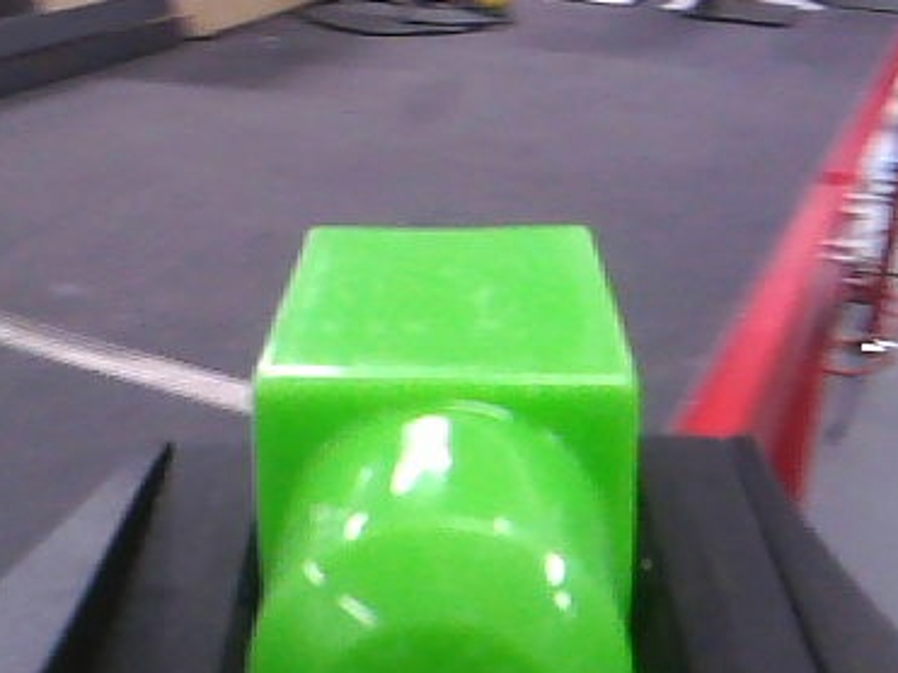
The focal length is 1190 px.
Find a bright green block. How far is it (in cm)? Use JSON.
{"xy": [446, 386], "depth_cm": 9.5}
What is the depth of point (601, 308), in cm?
11.0
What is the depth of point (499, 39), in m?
1.818
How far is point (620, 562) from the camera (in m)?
0.095
